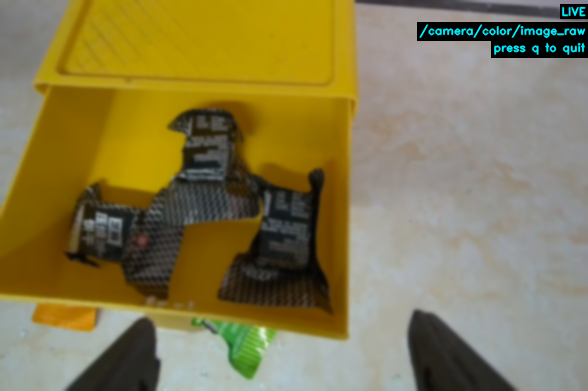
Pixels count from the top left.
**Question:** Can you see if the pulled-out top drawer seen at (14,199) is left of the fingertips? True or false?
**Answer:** True.

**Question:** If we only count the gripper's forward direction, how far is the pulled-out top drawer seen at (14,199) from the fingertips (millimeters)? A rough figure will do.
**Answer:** 79 millimeters.

